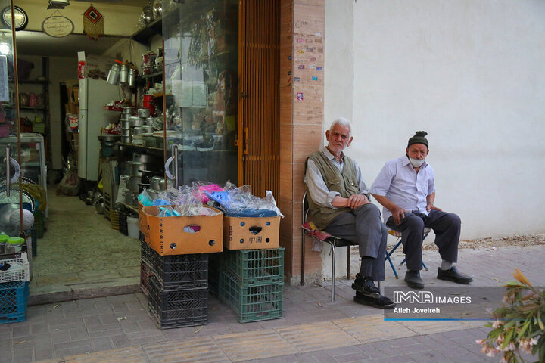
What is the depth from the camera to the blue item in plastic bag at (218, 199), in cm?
417.6
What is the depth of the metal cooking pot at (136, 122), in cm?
703.9
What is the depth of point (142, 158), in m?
6.574
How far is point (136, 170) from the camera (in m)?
6.725
